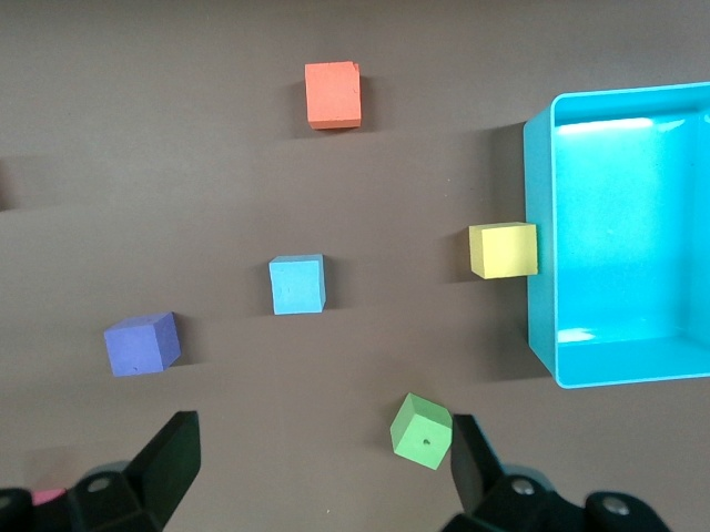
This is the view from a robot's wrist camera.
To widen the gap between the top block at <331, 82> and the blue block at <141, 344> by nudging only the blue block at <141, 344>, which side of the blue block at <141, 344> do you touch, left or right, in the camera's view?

right

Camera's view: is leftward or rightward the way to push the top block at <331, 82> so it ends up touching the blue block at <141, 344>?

leftward

